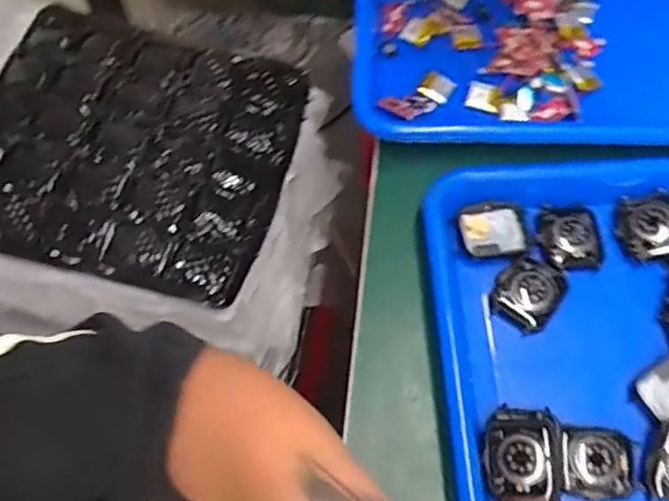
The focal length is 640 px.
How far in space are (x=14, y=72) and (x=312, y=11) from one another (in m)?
1.01

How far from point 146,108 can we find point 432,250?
0.32 m

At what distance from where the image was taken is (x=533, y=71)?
464mm

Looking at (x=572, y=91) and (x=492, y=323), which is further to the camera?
(x=572, y=91)

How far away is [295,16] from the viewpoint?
4.722ft

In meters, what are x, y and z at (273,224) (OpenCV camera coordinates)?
(-0.053, -0.022, 0.551)

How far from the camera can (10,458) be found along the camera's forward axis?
0.971 feet

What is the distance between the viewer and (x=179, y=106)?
580 mm

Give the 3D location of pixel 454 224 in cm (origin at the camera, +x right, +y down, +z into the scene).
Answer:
(7.7, -1.7, 41.5)

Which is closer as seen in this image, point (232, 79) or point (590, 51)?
point (590, 51)

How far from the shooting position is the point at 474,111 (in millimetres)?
457

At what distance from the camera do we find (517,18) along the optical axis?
48.5 cm

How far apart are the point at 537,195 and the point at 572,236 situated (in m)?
0.04

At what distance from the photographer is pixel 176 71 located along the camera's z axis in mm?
603

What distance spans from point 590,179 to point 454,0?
0.18 m

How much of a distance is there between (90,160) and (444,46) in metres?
0.31

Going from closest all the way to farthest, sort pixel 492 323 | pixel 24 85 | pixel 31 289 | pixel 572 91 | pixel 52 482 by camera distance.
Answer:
pixel 52 482 → pixel 492 323 → pixel 572 91 → pixel 31 289 → pixel 24 85

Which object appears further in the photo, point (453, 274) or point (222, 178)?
point (222, 178)

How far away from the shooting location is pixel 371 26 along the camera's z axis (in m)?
0.49

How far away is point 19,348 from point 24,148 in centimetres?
30.0

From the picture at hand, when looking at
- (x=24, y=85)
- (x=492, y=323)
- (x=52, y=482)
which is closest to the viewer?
(x=52, y=482)

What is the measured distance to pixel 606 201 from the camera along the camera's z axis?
1.400ft

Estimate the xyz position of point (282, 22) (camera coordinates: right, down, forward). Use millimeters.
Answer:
(-118, -516, 1460)
